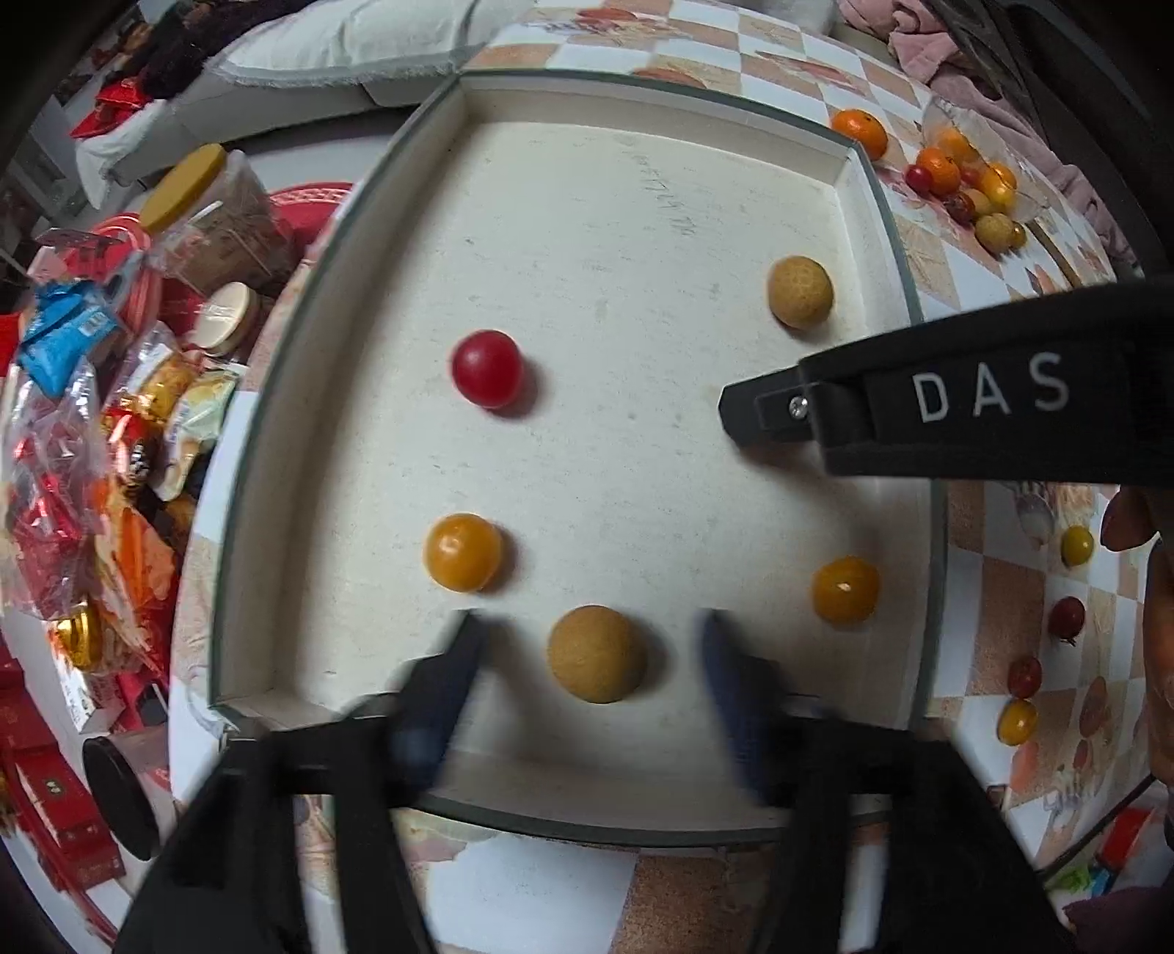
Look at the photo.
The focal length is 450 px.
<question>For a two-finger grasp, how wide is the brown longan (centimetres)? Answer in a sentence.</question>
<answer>A gripper closing on the brown longan needs an opening of about 2.4 cm.</answer>
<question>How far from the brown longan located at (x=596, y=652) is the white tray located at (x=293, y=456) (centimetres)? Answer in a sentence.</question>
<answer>The estimated distance from the brown longan to the white tray is 11.1 cm.</answer>
